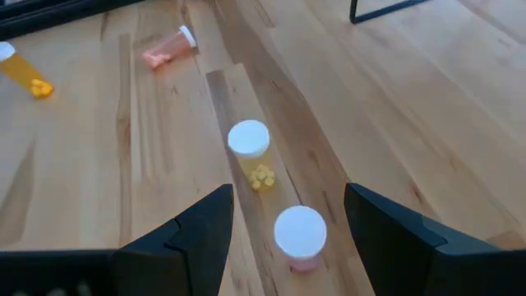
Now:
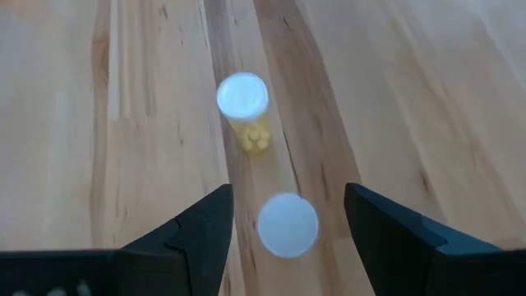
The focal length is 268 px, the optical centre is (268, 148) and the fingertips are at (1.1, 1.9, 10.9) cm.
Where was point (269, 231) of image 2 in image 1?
[284, 237]
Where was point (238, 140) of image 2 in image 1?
[247, 180]
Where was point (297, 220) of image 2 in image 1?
[307, 225]
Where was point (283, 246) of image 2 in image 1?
[298, 247]
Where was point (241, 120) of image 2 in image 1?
[249, 155]
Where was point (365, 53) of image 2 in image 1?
[344, 97]
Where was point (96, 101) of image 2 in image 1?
[121, 168]
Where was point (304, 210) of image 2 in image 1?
[312, 216]
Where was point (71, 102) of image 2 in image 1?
[100, 172]
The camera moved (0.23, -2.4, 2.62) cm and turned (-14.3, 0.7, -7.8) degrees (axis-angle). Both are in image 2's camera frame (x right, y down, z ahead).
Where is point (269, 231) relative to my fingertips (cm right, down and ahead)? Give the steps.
Same point in image 1: (284, 237)
Lens distortion: small
Without the rotation = (284, 237) rotated by (14.3, -0.7, 7.8) degrees = (273, 168)
Parallax in y = 168 - 231 = -63 px
Pixels from centre = 168 - 148 = 20 px
Depth = (focal length · move down - pixels from centre · move ahead) / parallax = (268 · (-2.4) - 20 · 2.62) / (-63) = (-643.2 - 52.4) / (-63) = -695.6 / (-63) = 11.0 cm
Right of the camera = (x - centre x) · depth / focal length = (269 - 268) · 11.0 / 268 = 0.0 cm
Down from the camera = (y - centre y) · depth / focal length = (231 - 148) · 11.0 / 268 = 3.4 cm
From the fingertips = (right, down, depth) - fingertips = (0.0, 3.4, 11.0) - (1.1, 1.9, 10.9) = (-1.1, 1.5, 0.1) cm
Between the fingers? maybe
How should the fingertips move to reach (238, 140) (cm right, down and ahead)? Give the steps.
Same point in image 1: (247, 180)
Lens distortion: small
Without the rotation = (247, 180) rotated by (14.3, -0.7, 7.8) degrees = (244, 110)
Parallax in y = 110 - 140 = -30 px
Pixels from centre = 110 - 148 = -38 px
Depth = (focal length · move down - pixels from centre · move ahead) / parallax = (268 · (-2.4) - (-38) · 2.62) / (-30) = (-643.2 - (-99.56)) / (-30) = -543.64 / (-30) = 18.1 cm
Right of the camera = (x - centre x) · depth / focal length = (238 - 268) · 18.1 / 268 = -2.0 cm
Down from the camera = (y - centre y) · depth / focal length = (140 - 148) · 18.1 / 268 = -0.5 cm
From the fingertips = (right, down, depth) - fingertips = (-2.0, -0.5, 18.1) - (1.1, 1.9, 10.9) = (-3.1, -2.4, 7.2) cm
Between the fingers? no
